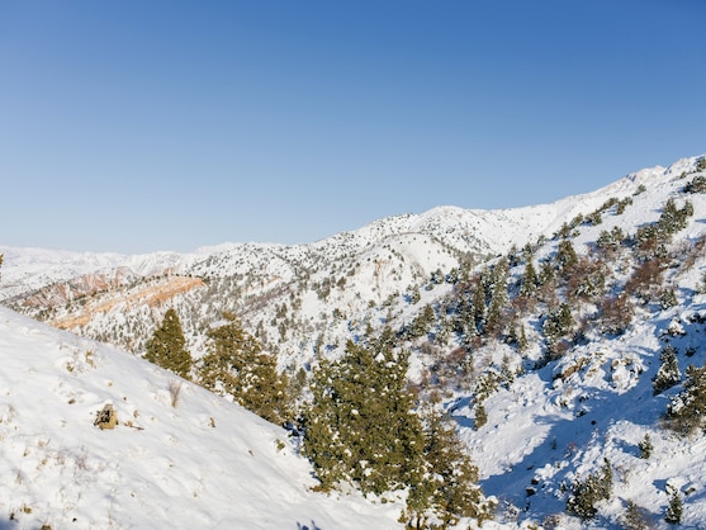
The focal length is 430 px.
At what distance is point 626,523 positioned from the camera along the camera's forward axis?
2091 cm

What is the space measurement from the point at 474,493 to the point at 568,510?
7.45 metres

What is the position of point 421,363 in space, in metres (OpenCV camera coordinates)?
(9.86, 14.16, 62.45)

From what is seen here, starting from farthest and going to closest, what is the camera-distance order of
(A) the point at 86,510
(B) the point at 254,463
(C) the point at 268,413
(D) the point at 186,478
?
(C) the point at 268,413 → (B) the point at 254,463 → (D) the point at 186,478 → (A) the point at 86,510

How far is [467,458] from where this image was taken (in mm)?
21768

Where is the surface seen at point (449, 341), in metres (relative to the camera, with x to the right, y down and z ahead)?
(14.28, 11.39, 64.28)

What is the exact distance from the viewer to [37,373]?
12.5m

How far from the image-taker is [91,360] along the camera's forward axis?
14.8 meters

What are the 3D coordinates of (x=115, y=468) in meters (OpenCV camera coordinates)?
(-5.80, 4.98, 10.63)

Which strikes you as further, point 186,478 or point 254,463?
point 254,463

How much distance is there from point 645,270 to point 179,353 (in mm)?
53079

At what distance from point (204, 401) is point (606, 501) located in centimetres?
2105

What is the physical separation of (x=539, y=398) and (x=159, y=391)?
33.6 metres

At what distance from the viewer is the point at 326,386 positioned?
18.8m

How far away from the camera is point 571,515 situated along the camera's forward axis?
2307 centimetres

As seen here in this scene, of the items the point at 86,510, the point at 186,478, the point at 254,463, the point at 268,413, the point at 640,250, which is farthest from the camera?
the point at 640,250

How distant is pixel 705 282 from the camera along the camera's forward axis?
4497 cm

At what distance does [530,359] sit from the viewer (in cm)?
5034

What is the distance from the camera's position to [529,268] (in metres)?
64.8

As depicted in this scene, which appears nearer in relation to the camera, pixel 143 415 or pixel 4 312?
pixel 143 415

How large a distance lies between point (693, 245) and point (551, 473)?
43.0 metres

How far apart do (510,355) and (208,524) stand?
48.1 m

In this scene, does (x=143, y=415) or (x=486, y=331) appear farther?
(x=486, y=331)
